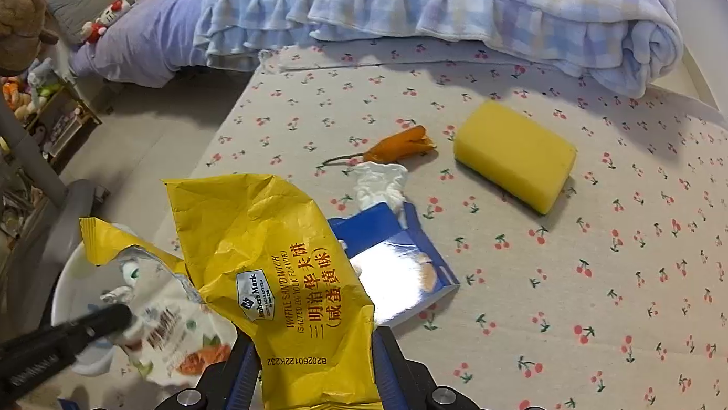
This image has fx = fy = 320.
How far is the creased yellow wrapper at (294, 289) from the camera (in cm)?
11.7
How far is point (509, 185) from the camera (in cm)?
19.4
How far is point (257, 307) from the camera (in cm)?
11.3
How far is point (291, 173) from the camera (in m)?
0.276
